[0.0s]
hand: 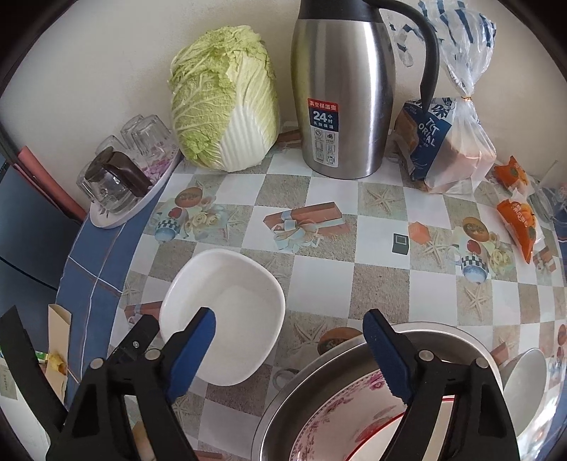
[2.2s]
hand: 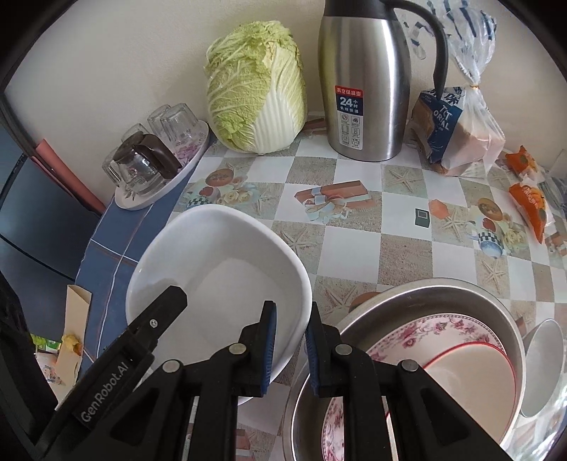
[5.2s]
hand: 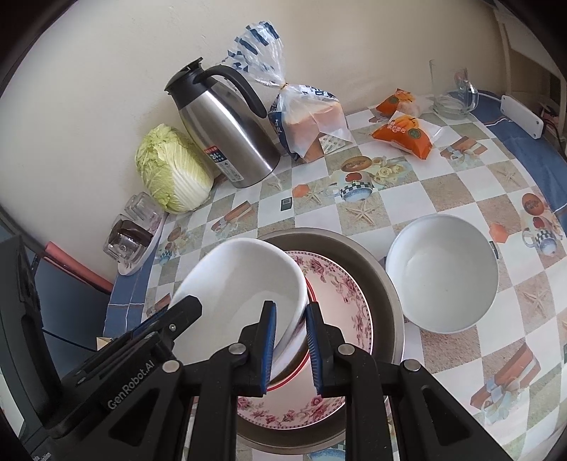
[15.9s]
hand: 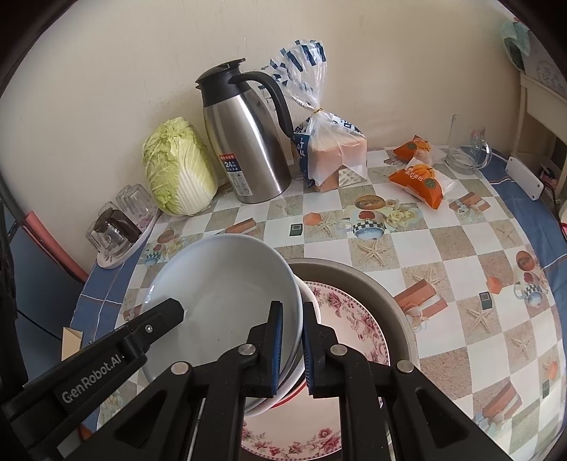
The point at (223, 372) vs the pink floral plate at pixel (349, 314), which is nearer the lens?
Going with the point at (223, 372).
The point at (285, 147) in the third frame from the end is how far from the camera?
The depth is 31.1 cm.
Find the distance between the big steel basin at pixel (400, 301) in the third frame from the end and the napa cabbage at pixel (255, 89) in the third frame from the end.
Best guess: 26.7 cm.
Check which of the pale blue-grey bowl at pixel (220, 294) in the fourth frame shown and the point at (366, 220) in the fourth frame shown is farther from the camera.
The point at (366, 220) in the fourth frame shown is farther.
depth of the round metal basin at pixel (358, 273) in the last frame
Roughly 21.0 cm.
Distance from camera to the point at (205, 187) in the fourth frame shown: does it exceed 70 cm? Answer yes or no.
No
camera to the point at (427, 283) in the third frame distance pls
Depth: 19.2 cm.
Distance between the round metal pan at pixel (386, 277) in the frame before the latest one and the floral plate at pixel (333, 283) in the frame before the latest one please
Close to 5.5 cm.
